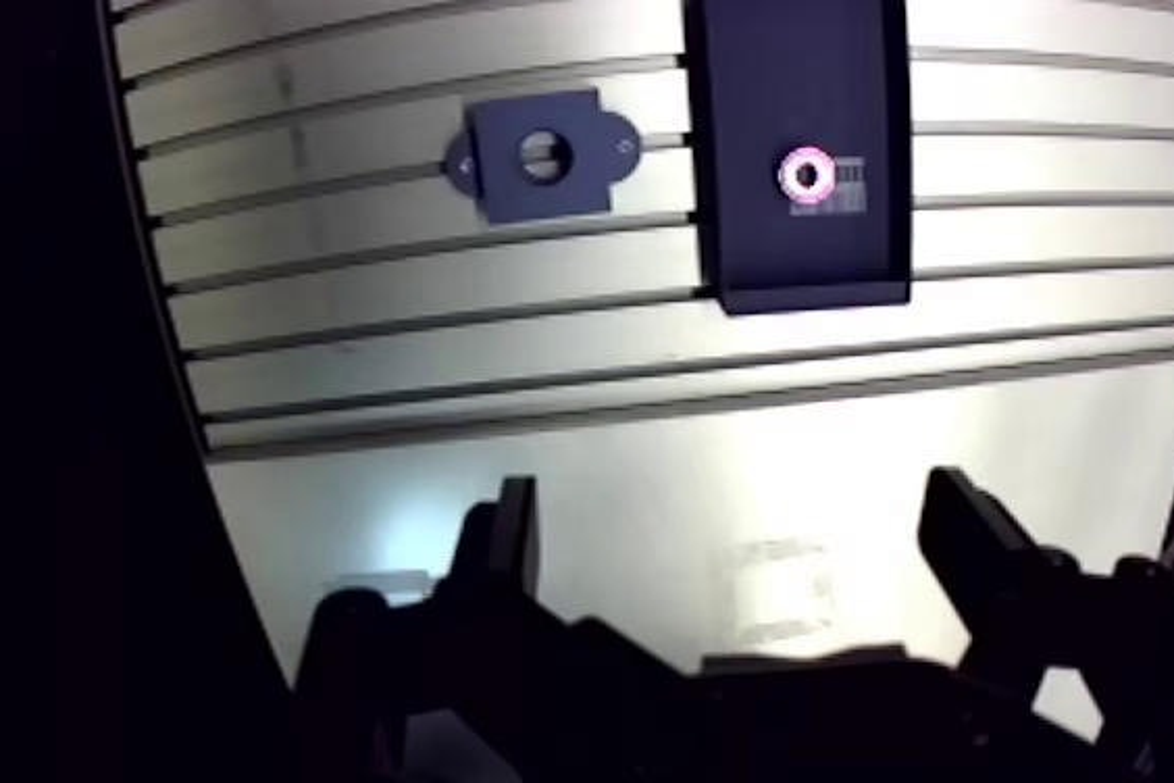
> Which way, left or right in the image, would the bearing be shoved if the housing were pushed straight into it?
Right.
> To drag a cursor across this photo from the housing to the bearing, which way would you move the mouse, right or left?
Right.
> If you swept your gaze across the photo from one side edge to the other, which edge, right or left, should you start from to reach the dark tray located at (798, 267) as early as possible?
Right.
